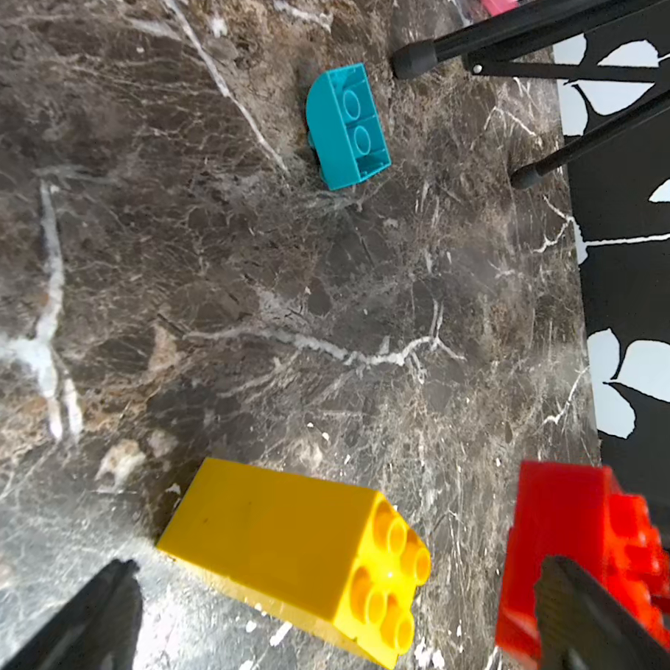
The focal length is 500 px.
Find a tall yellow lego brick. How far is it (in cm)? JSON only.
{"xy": [302, 545], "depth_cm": 13.3}
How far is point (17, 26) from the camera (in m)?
0.144
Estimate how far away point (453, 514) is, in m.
0.322
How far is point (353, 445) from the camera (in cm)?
24.9
